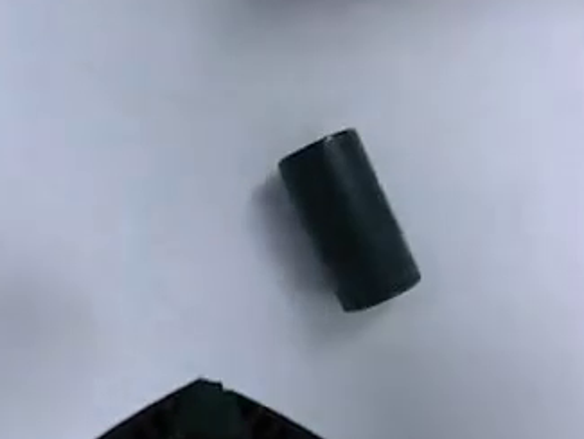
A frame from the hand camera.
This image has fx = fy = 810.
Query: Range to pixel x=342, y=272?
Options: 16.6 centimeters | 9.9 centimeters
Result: 16.6 centimeters
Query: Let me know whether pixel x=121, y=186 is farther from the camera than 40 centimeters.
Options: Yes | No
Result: No
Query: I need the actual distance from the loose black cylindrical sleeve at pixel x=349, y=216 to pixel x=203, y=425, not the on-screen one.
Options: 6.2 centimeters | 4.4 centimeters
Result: 6.2 centimeters
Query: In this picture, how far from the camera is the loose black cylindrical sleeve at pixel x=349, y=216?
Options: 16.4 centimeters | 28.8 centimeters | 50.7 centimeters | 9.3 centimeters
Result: 16.4 centimeters
